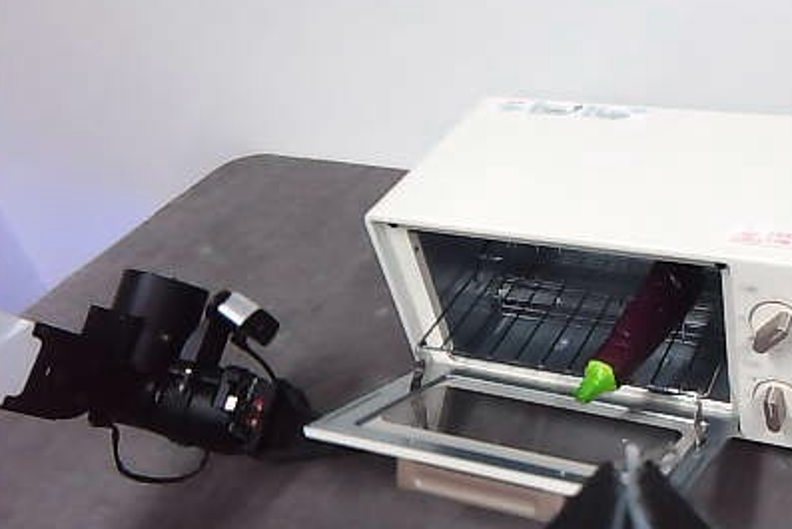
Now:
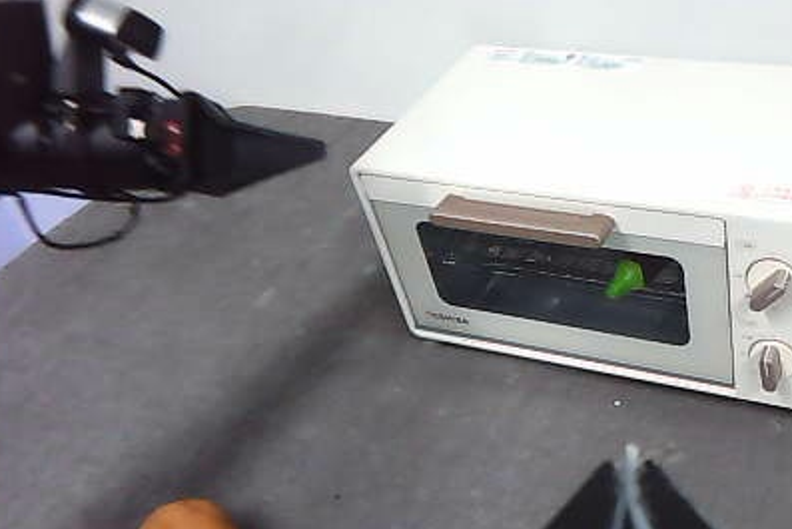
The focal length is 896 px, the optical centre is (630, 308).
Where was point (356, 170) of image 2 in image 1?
[370, 217]
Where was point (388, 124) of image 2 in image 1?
[403, 172]
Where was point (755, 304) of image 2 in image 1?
[758, 346]
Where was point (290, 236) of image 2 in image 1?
[304, 281]
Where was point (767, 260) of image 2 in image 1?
[769, 303]
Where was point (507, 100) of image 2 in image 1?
[517, 149]
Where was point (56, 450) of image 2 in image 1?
[73, 491]
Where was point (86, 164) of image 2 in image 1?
moved
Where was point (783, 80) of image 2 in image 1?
[783, 129]
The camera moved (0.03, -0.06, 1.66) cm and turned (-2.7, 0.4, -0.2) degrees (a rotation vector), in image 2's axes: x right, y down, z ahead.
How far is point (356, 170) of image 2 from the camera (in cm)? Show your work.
Same point in image 1: (370, 217)
Lens distortion: small
Corrected for the turn = (370, 217) rotated by (2.7, -0.4, 0.2) degrees = (362, 173)
Shift in x = 362 - 356 = 6 px, too small to triangulate
Depth ≈ 67.4 cm
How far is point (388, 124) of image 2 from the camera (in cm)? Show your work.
Same point in image 1: (403, 172)
Lens distortion: small
Corrected for the turn = (403, 172) rotated by (2.7, -0.4, 0.2) degrees = (395, 127)
Shift in x = 395 - 388 = 7 px, too small to triangulate
Depth ≈ 114.7 cm
